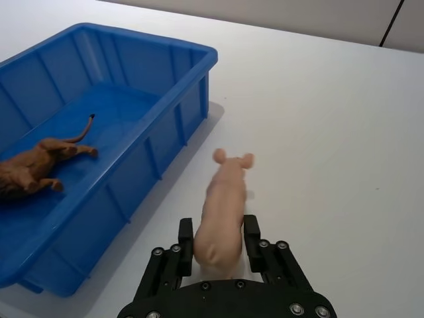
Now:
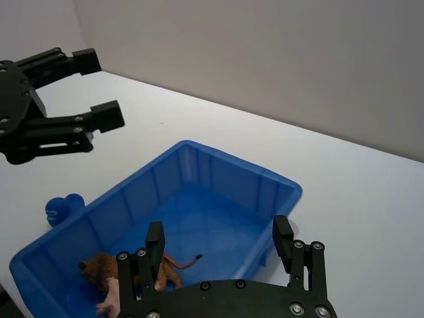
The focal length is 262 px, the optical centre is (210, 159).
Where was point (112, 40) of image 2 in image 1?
out of view
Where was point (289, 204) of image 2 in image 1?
[202, 65]
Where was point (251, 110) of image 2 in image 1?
[173, 10]
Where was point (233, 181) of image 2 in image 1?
[146, 65]
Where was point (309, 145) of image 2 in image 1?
[236, 35]
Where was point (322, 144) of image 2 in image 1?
[250, 32]
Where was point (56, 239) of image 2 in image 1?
out of view
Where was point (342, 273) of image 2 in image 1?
[268, 139]
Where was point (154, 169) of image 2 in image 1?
[41, 56]
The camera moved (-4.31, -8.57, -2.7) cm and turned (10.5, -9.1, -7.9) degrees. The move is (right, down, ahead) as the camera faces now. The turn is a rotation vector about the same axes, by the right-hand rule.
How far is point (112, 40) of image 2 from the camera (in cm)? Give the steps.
In image 1: out of view, so can't triangulate
Estimated depth ≈ 72.6 cm
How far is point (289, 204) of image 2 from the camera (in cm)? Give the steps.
In image 1: (202, 65)
Lens distortion: small
Corrected for the turn = (202, 65) rotated by (-10.5, 9.1, 7.9) degrees = (253, 118)
Disparity in y = 118 − 204 = -86 px
Pixels from centre = 118 − 159 = -41 px
Depth = (focal length × move down − pixels from centre × move ahead) / disparity = (262 × (-8.57) − (-41) × (-2.7)) / (-86) = (-2245.34 − 110.7) / (-86) = -2356.04 / (-86) = 27.4 cm
